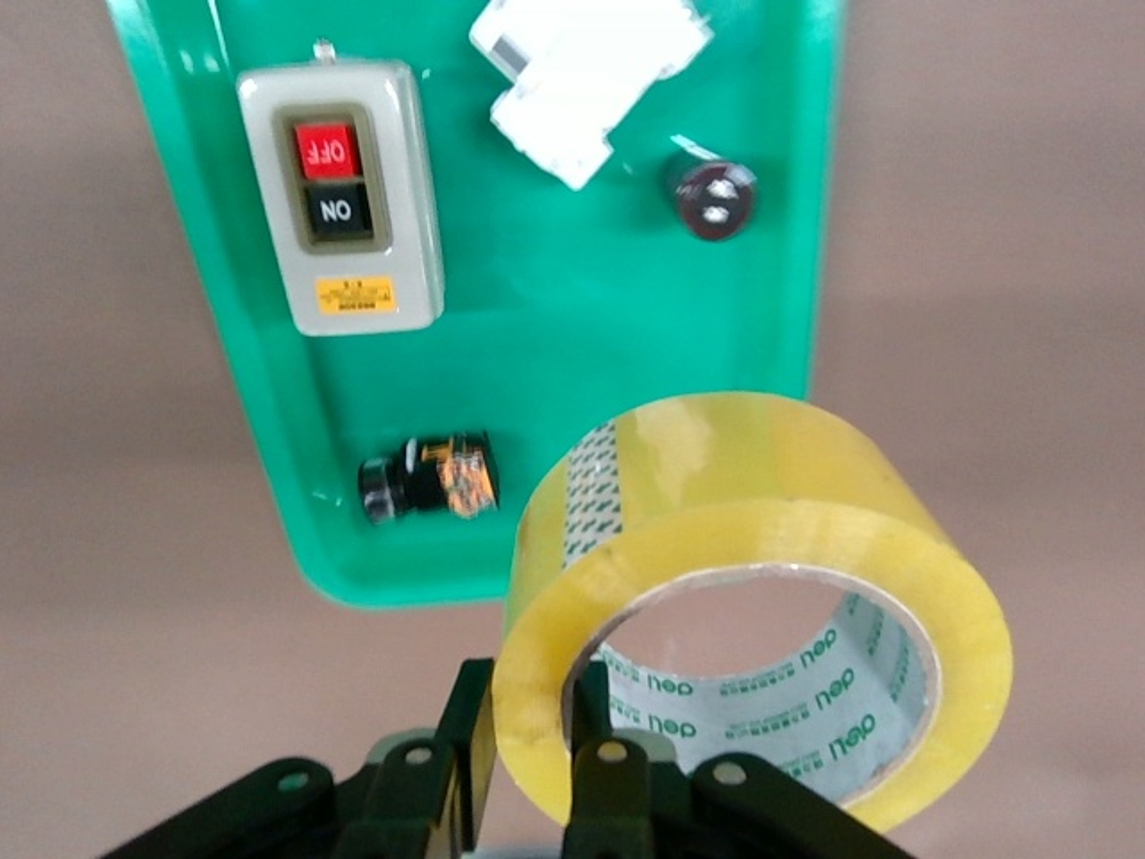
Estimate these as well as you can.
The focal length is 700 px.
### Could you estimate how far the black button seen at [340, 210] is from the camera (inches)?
~10.1 inches

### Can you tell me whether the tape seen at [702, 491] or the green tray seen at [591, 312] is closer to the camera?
The tape

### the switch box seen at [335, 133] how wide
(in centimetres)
~6.3 centimetres

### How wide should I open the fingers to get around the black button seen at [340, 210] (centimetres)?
~2.2 centimetres

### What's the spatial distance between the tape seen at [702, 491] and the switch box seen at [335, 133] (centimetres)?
~20.2 centimetres

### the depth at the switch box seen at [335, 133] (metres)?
~0.246 metres

